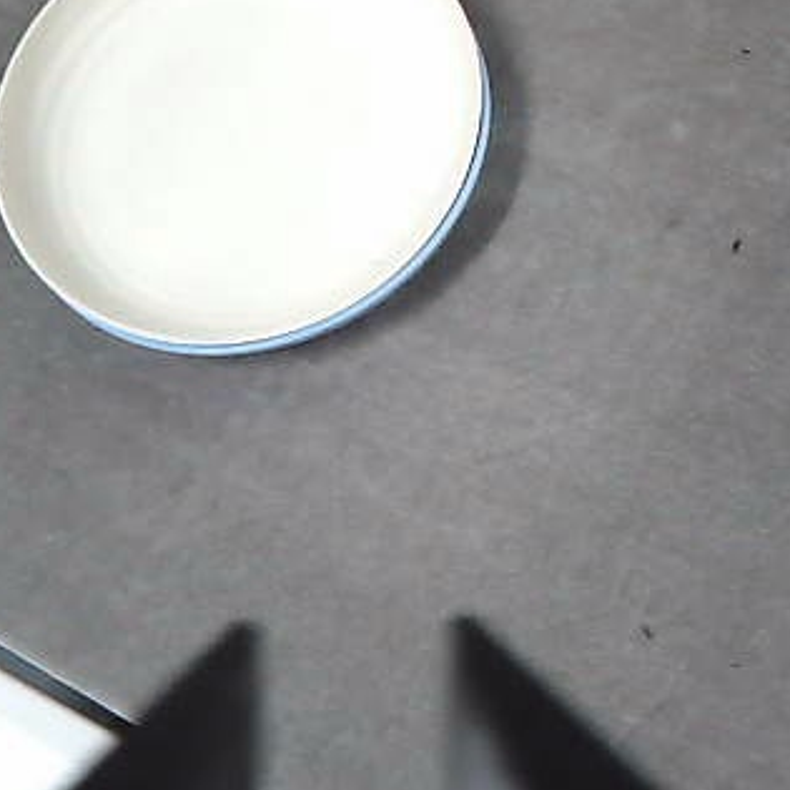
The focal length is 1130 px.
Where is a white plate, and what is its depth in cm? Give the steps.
Pixel: (242, 111)
Edges: (14, 240), (462, 16)
Apparent span = √((462 - 14)² + (240 - 16)²) = 501 px
Actual span ≈ 20.1 cm
Distance from the camera = focal length · actual span / apparent span = 1130 · 20.1 / 501 = 45.3 cm
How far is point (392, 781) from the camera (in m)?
0.374
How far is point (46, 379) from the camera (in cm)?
46.2
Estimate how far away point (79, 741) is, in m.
0.401
